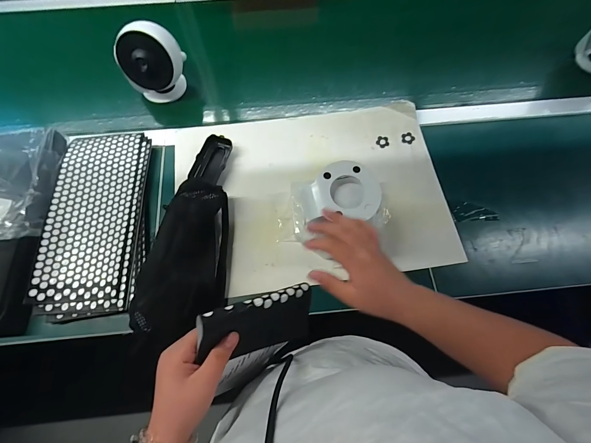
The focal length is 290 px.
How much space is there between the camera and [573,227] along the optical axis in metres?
0.55

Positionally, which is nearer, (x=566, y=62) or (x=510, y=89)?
(x=510, y=89)

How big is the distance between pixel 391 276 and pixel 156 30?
23.31 inches

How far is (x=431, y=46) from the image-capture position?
2.393 ft

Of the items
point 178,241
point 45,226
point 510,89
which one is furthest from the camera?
point 510,89

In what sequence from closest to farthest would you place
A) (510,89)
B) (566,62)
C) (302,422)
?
(302,422)
(510,89)
(566,62)

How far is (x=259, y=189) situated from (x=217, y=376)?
0.35 meters

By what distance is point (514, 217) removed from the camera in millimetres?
554

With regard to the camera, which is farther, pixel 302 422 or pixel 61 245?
pixel 61 245

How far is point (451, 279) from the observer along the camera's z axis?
536 millimetres

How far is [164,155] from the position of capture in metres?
0.58

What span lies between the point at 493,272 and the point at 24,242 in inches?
30.31

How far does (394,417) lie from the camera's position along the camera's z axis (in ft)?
0.66

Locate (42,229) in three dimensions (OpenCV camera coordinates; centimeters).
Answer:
(-41.4, 1.3, 48.0)

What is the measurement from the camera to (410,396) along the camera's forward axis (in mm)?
214

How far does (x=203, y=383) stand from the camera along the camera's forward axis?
0.28 m

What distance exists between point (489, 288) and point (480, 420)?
36.3cm

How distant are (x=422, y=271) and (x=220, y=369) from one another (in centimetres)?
37.6

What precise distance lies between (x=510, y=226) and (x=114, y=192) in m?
0.73

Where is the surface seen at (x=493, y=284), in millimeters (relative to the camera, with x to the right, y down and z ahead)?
(333, 107, 493)

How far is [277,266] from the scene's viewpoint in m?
0.50

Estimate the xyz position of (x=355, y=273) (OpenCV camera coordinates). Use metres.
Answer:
(0.063, 0.054, 0.309)

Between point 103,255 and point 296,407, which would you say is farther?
point 103,255
